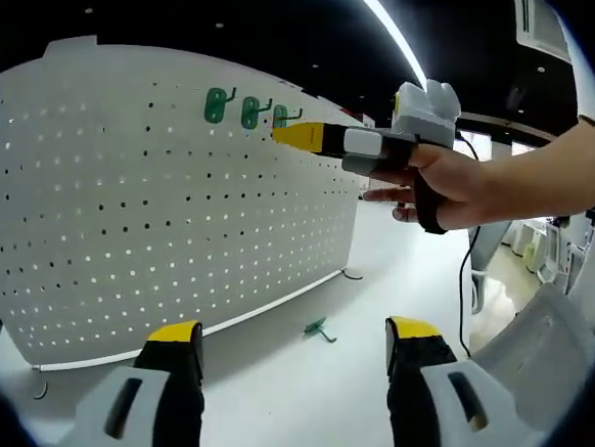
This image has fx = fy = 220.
From the camera, how far is the white table @ (x=300, y=402)? Tell me briefly.
=> Close to 0.189m.
Less than 0.12m between the lens and pixel (x=416, y=212)?
=> no
Point to the white pegboard.
=> (x=167, y=197)
Where in the image do you see the loose green hook, and how far from the camera (in m)?
=> (x=318, y=327), 0.323m
